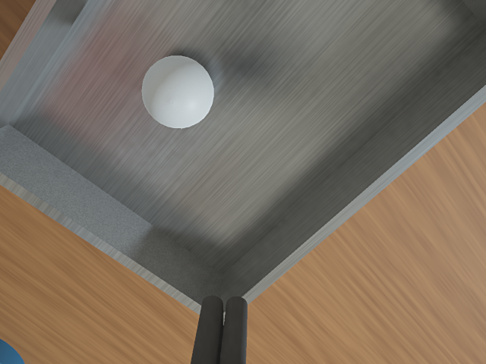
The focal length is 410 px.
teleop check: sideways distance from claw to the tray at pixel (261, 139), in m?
right 0.012
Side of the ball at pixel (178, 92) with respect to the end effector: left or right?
left
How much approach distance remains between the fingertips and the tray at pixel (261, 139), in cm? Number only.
15.2
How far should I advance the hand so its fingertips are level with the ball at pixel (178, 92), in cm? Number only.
11.1
